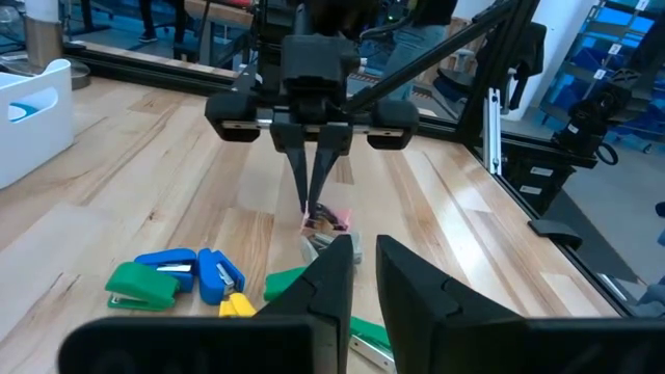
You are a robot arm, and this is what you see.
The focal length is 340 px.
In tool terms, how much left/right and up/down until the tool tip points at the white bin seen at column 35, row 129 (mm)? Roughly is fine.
Approximately 268 millimetres to the left and 7 millimetres up.
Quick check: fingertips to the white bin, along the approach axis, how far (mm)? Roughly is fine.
Approximately 190 millimetres.
